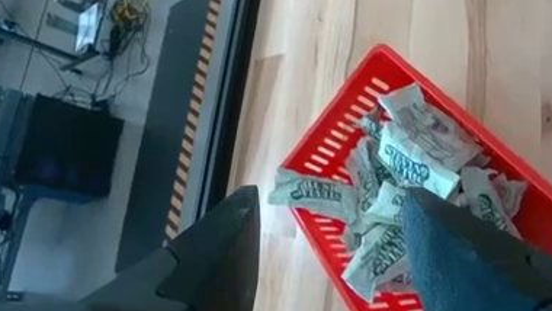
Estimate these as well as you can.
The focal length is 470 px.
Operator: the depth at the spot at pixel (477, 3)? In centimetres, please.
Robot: About 29.4 cm.
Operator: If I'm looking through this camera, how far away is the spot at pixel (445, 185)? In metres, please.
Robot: 0.221 m, roughly.
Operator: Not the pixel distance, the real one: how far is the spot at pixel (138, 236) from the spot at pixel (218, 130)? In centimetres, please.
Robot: My estimate is 193.4 cm.
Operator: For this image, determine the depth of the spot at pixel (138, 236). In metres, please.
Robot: I'd estimate 2.243 m.
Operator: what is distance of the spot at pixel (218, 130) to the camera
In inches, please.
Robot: It's 17.5 in away.
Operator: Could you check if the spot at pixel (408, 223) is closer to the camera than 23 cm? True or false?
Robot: true
